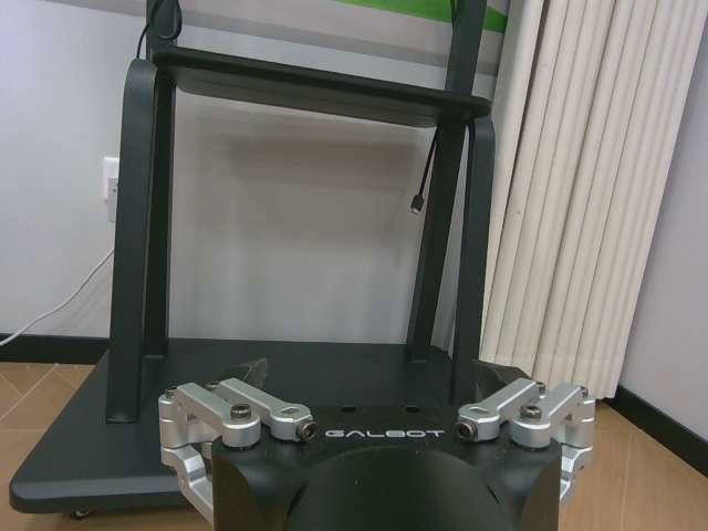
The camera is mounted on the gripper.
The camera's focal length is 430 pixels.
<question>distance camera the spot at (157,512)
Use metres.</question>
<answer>Approximately 0.562 m</answer>
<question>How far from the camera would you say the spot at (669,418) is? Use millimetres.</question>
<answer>Approximately 858 mm</answer>
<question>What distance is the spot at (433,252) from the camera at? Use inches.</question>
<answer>Approximately 33.7 in</answer>
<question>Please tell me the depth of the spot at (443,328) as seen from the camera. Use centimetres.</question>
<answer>Approximately 100.4 cm</answer>
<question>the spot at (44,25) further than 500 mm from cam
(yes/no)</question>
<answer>Yes</answer>
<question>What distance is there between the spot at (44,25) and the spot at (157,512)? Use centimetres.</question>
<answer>Approximately 82.4 cm</answer>
